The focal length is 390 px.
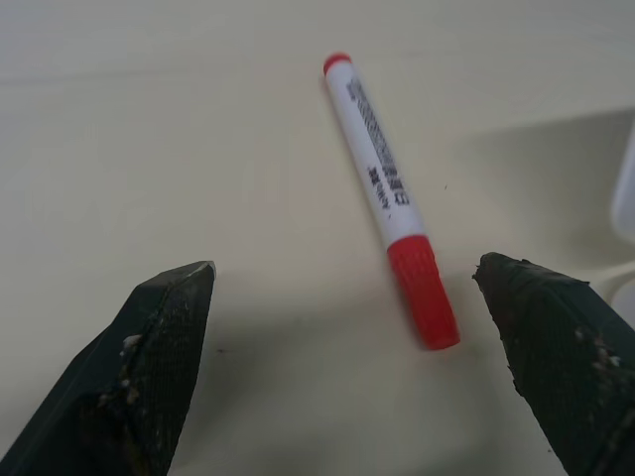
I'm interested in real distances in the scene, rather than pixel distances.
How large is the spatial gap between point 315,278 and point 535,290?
58 millimetres

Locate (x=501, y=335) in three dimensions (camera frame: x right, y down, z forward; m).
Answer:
(0.043, 0.023, 0.092)

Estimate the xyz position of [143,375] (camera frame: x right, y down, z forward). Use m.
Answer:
(-0.028, 0.022, 0.062)

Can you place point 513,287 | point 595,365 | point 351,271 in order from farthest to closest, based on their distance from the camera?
point 351,271 → point 513,287 → point 595,365

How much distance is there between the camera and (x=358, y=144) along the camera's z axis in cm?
12.8

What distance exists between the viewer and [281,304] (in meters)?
0.108

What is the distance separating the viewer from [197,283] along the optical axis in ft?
0.280

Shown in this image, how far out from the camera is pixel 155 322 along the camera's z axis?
6.6 cm

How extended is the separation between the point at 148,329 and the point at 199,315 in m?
0.024

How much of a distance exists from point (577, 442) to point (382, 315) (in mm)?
54

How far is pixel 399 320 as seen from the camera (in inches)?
4.30

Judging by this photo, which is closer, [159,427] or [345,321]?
[159,427]

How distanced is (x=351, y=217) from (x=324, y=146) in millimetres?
32

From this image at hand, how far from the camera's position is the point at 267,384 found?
0.309 feet

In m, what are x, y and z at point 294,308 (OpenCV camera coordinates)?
(-0.007, 0.019, 0.108)

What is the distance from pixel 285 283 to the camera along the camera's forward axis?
0.367 ft

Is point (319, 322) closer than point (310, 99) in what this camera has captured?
Yes

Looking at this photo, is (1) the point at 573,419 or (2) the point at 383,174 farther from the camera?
(2) the point at 383,174

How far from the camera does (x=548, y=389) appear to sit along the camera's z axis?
0.226 ft

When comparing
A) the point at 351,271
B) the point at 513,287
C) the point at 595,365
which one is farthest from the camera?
the point at 351,271

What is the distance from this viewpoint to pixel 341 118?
0.448 feet

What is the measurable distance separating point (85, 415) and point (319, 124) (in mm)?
119
